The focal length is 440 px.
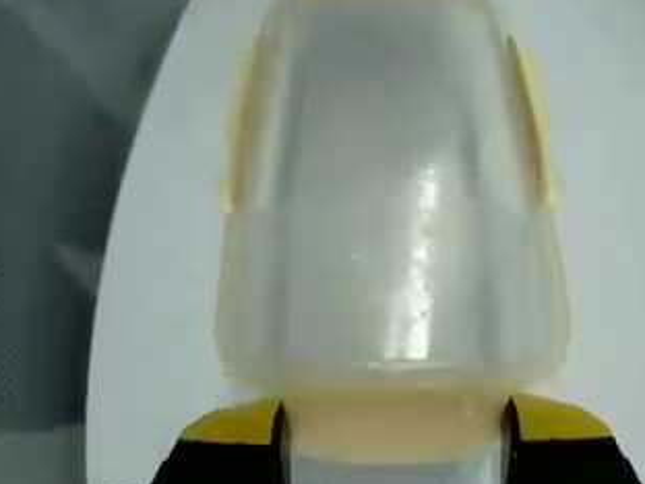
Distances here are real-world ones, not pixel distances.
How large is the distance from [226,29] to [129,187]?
0.13m

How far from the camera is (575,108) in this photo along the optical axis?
0.23 meters

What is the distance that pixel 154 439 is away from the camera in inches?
8.27

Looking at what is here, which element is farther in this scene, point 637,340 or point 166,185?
point 166,185

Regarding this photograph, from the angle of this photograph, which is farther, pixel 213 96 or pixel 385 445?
pixel 213 96

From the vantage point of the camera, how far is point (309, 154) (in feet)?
0.61

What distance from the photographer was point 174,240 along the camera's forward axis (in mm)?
242

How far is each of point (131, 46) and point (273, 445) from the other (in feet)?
0.97

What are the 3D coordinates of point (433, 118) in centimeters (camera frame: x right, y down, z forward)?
(4.9, -5.5, 18.5)

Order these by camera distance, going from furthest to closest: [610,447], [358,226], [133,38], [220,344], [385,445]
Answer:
[133,38] > [220,344] > [358,226] > [385,445] > [610,447]

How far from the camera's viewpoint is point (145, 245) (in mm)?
243

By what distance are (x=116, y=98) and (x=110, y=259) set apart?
0.383ft

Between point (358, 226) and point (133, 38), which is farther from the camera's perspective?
point (133, 38)

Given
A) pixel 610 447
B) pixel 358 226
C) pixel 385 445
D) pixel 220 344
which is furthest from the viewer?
pixel 220 344

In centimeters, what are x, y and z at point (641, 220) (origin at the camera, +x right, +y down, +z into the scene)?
(18.4, -0.8, 20.6)

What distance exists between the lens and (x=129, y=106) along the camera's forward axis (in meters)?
0.29

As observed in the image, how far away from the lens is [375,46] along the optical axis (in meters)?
0.20

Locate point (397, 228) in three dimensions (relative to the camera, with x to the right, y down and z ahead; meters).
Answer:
(0.030, -0.005, 0.173)

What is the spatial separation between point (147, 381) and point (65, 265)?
0.10m

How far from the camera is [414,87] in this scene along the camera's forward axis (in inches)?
7.55

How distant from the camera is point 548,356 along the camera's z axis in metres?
0.19

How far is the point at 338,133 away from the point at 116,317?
0.537 ft

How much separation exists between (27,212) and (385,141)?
0.22 meters
